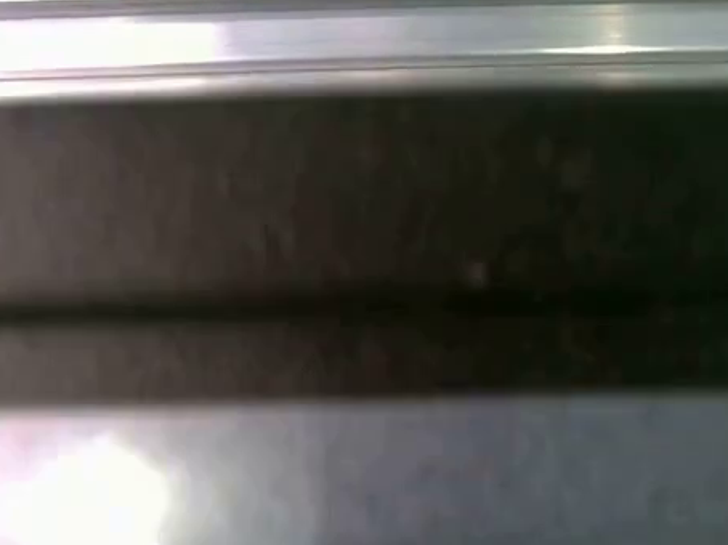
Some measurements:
Input: How far does the spot at x=509, y=21 lie from the point of view of this shot? Say it as you would aloud.
Output: twenty centimetres
Input: How far are the spot at x=701, y=71 and the spot at x=531, y=55 from each other? Say it as you would aloud.
Output: five centimetres
Input: Could you check if the spot at x=531, y=55 is closer to the camera than 30 centimetres?
Output: yes
Input: Say the depth of the spot at x=562, y=58. Say it as you would aloud.
Output: twenty centimetres
Input: The spot at x=691, y=15 is less than 40 centimetres from camera, true?
Output: yes
Input: Give the depth of the spot at x=233, y=15 relative to the camera. Say it as you would aloud.
Output: twenty centimetres
Input: Please compute the straight-line distance between the spot at x=691, y=15 and the spot at x=562, y=58. Say it as you would aloud.
Output: four centimetres
Input: So how far away from us is the spot at x=701, y=71 in this picture? Say it as you would aloud.
Output: twenty centimetres
